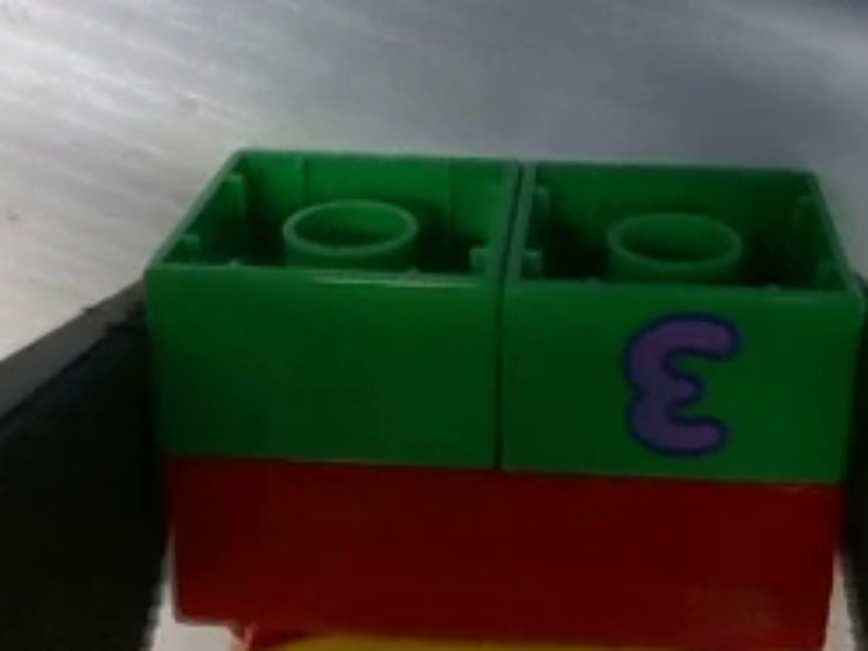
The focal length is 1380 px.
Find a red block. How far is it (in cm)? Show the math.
Location: (281, 547)
Edge pixels: (176, 541), (830, 572)
Size in the image = sqrt((830 - 176)^2 + (572 - 541)^2) = 655 px
Real size ≈ 6.1 cm
Distance from the camera = focal length * real size / size in the image = 1380 * 6.1 / 655 = 12.9 cm
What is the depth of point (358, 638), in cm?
13.2
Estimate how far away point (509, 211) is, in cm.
13.5
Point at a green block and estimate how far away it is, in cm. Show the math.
Location: (680, 302)
Edge pixels: (506, 314), (859, 331)
Size in the image = sqrt((859 - 506)^2 + (331 - 314)^2) = 353 px
Real size ≈ 3.1 cm
Distance from the camera = focal length * real size / size in the image = 1380 * 3.1 / 353 = 12.1 cm
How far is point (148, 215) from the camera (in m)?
0.15
